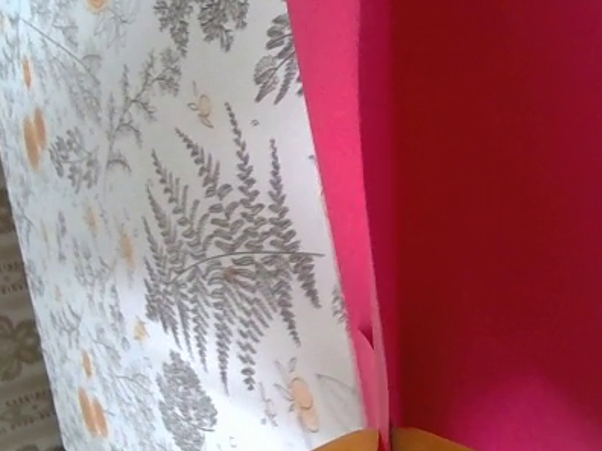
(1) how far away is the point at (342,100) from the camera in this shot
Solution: 0.138 meters
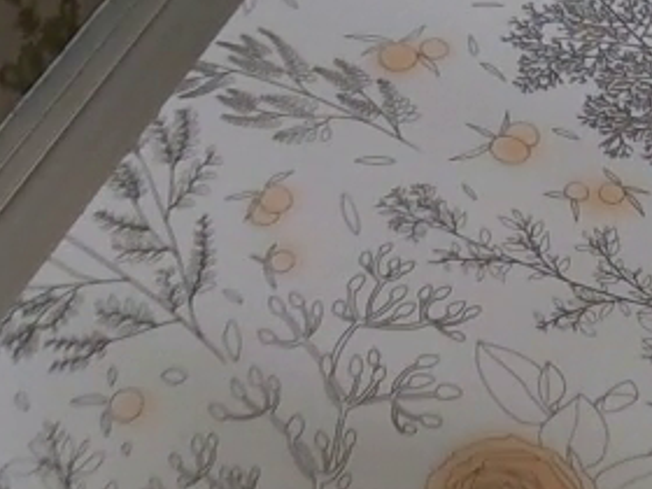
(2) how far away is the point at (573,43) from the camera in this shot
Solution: 0.273 meters
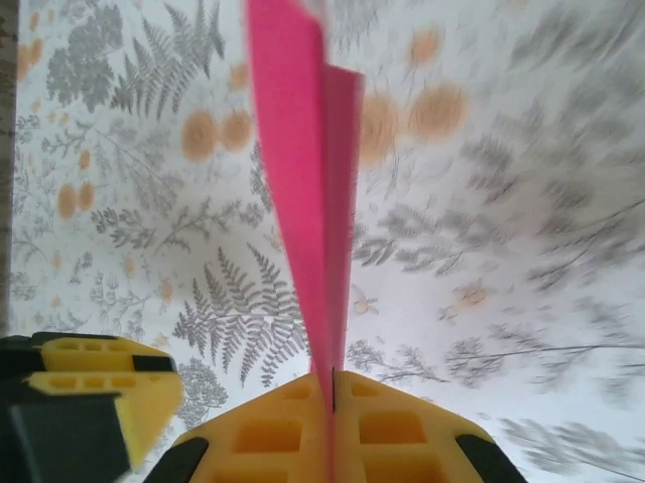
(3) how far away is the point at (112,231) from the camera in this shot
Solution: 0.366 meters
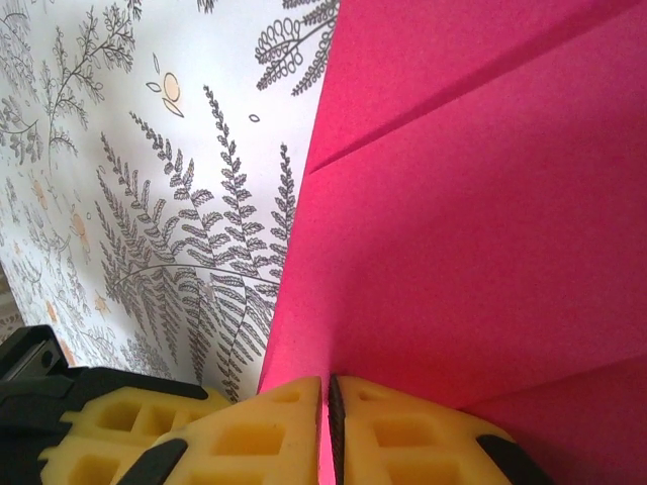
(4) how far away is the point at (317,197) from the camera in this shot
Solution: 0.079 meters
